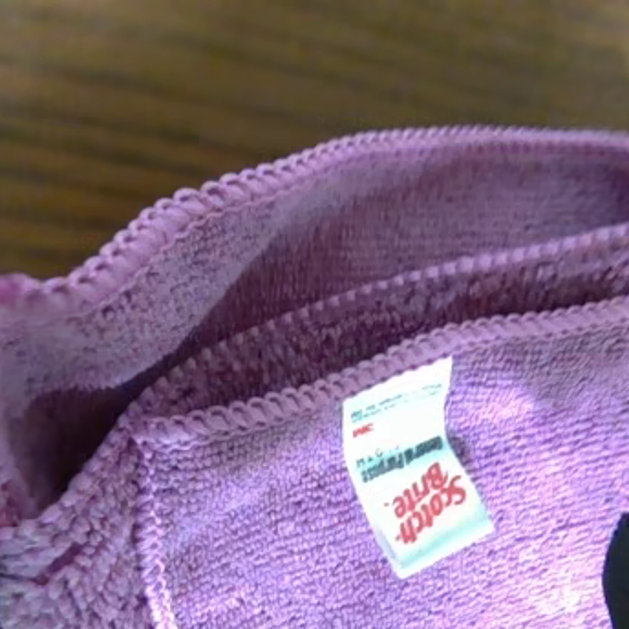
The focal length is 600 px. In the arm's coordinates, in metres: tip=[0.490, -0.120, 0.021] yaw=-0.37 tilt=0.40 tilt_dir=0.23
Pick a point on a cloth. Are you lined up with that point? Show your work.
Cloth: pixel (533, 255)
Spot straight below the gripper: (288, 495)
Error right in the image ≈ 0.045 m
Error up in the image ≈ 0.043 m
Image right, in the arm's axes = (cos(yaw), sin(yaw)) = (cos(-0.37), sin(-0.37)) = (0.932, -0.362)
Image up, in the arm's axes = (-sin(yaw), cos(yaw)) = (0.362, 0.932)
Move = error right × image right + error up × image up = 0.045 × (0.932, -0.362) + 0.043 × (0.362, 0.932) = (0.058, 0.024) m
New position = tip + move = (0.490, -0.120) + (0.058, 0.024) = (0.548, -0.096) m
Length of the move = √(0.058² + 0.024²) = 0.063 m
Lined up (within 0.02 m)? 0.063 ≥ 0.02, so no
